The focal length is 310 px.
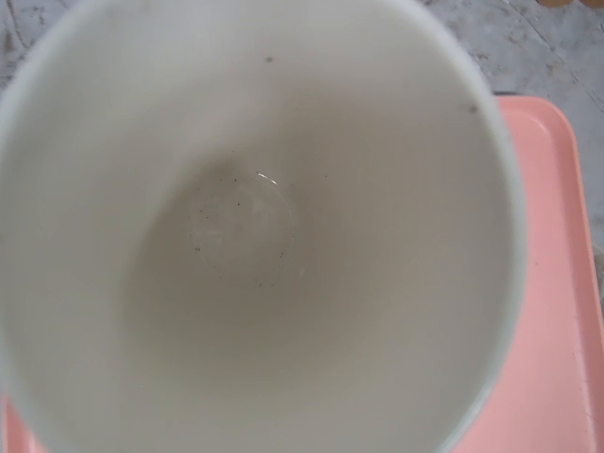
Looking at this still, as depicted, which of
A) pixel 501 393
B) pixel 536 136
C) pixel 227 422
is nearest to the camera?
pixel 227 422

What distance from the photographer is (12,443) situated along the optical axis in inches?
5.65

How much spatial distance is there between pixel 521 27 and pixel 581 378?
249mm

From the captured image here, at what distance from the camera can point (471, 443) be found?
23.4 centimetres

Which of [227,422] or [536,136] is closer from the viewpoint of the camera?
[227,422]

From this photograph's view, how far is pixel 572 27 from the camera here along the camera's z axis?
0.956 ft

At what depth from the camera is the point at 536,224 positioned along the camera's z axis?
264 mm

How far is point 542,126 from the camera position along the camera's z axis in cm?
26.7

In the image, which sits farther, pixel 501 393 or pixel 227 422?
pixel 501 393

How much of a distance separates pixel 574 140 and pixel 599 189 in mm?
50

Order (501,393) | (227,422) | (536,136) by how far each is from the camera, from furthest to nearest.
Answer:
(536,136), (501,393), (227,422)

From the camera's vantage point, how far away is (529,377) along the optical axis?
25.2 centimetres

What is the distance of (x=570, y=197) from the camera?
26.6 centimetres

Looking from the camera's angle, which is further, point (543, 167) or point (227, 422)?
point (543, 167)

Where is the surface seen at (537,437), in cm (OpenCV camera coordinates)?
(16.0, 13.7, 25.0)

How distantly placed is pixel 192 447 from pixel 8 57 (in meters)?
0.23

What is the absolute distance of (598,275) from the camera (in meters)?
0.28

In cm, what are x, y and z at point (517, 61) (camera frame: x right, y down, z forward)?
(16.3, -12.0, 27.4)

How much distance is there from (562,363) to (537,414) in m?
0.04

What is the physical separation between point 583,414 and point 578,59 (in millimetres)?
252

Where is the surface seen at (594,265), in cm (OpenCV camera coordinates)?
(21.7, 2.7, 28.0)

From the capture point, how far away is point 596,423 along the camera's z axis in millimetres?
263
